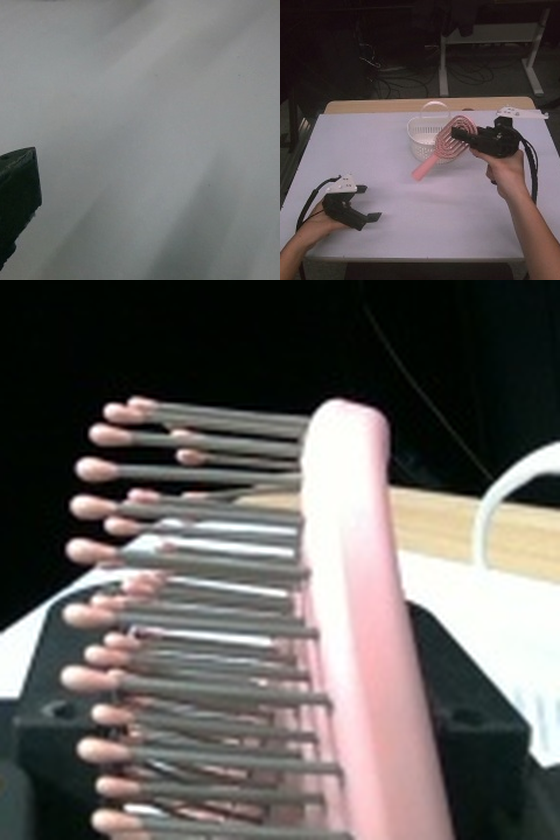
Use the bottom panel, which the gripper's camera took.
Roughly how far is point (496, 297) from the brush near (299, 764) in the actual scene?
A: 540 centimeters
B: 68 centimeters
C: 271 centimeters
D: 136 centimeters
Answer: D
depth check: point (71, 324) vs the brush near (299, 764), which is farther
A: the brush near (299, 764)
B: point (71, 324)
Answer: B
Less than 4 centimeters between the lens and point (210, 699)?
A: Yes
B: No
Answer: B
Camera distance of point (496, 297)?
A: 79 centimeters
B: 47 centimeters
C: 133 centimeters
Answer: C
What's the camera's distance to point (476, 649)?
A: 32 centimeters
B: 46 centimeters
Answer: A
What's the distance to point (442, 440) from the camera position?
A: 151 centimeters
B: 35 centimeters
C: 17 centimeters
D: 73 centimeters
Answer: A
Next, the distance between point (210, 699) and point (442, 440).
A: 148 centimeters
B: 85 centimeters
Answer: A
